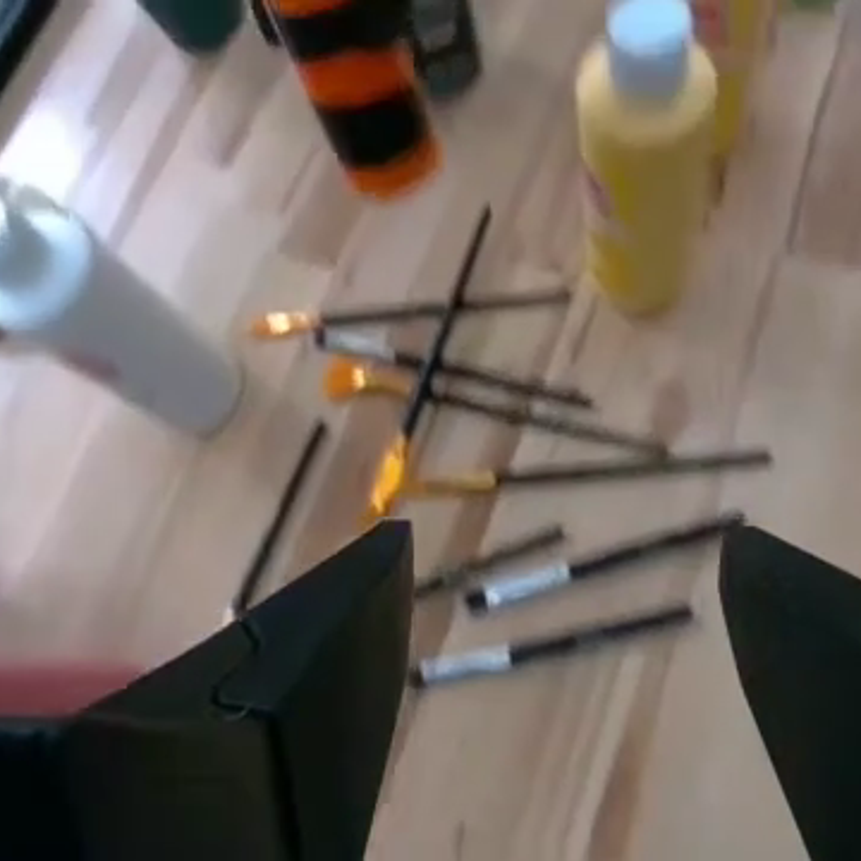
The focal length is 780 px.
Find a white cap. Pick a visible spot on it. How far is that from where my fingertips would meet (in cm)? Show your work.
Where the fingertips would meet: pixel (567, 572), depth ≈ 11.0 cm
White cap: pixel (642, 70), depth ≈ 25.1 cm
Ahead = object depth - fingertip depth = 25.1 - 11.0 = 14.1 cm
Right of the fingertips ≈ 3.8 cm
Down from the fingertips ≈ -13.9 cm
Straight-line distance = sqrt(ahead^2 + right^2 + down^2) = sqrt(14.1^2 + 3.8^2 + (-13.9)^2) = 20.2 cm
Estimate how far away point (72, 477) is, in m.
0.41
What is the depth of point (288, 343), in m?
0.42
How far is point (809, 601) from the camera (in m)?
0.08
